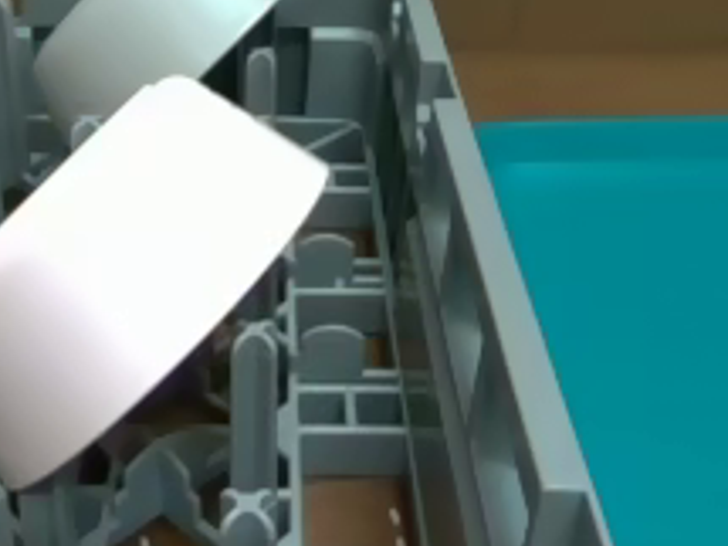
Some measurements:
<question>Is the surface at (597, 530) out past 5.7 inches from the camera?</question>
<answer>yes</answer>
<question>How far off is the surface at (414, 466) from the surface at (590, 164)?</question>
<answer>9.4 inches</answer>
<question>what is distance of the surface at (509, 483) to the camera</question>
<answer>9.4 inches</answer>
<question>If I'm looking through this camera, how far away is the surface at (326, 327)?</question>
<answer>15.5 inches</answer>
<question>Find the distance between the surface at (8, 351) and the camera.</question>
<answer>9.4 inches</answer>
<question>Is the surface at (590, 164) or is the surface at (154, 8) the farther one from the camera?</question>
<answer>the surface at (590, 164)</answer>
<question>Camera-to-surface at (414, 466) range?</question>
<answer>12.7 inches</answer>
